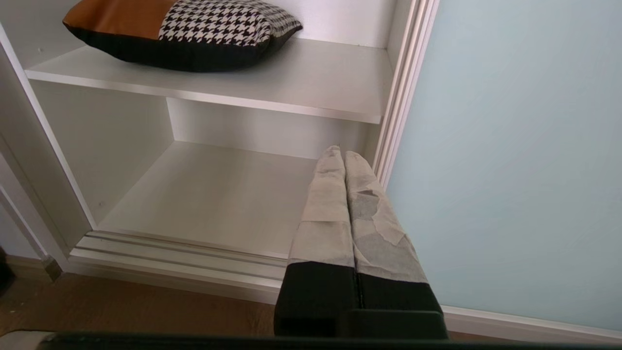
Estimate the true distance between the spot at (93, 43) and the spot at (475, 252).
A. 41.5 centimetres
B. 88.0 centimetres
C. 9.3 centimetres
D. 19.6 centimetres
B.
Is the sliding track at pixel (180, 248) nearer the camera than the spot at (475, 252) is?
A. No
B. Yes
A.
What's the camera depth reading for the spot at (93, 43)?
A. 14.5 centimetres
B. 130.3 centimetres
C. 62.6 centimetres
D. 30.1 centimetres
C.
